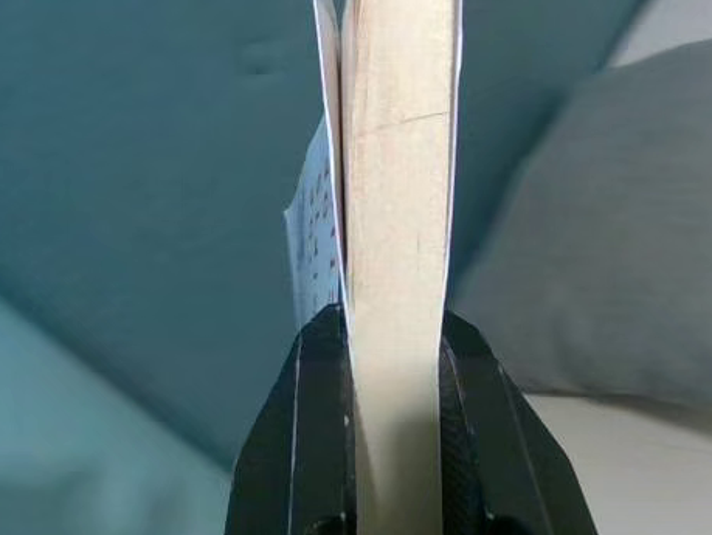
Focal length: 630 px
Relative to the camera, the spot at <193, 414> sits at a depth of 429 mm.
The camera's distance to the spot at <152, 176> comes out to 386 mm.
In camera coordinates, the spot at <25, 284> has a depth of 347 mm.
